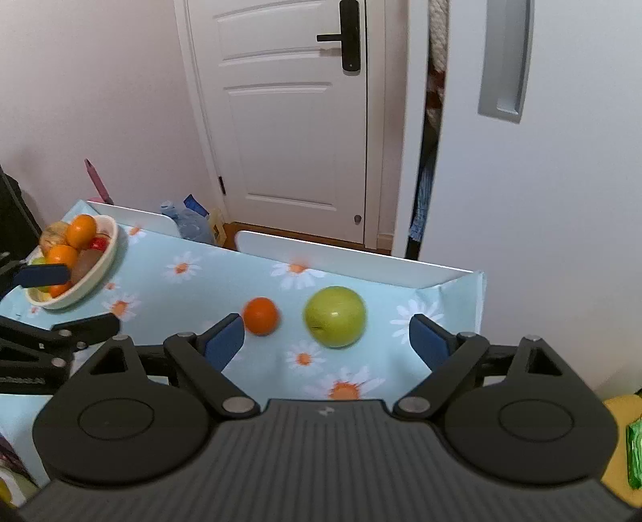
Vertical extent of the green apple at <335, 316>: 0.048 metres.
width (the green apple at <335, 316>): 0.054 metres.
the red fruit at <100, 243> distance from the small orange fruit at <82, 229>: 0.040 metres.
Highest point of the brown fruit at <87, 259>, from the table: 0.043 metres.
